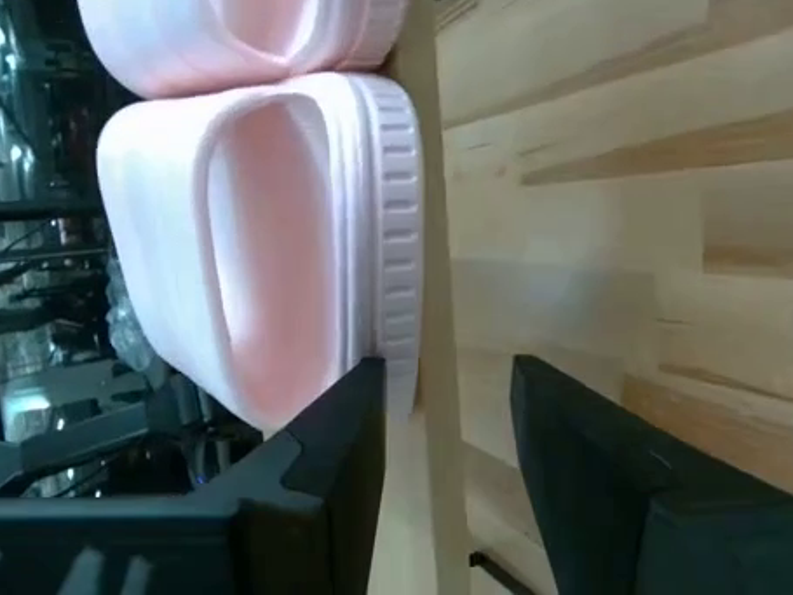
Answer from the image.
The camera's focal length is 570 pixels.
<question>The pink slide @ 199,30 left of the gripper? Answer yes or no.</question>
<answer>yes</answer>
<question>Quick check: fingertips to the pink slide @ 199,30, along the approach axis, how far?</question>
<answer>around 5.8 cm</answer>
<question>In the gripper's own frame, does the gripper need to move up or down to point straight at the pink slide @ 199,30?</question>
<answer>up</answer>
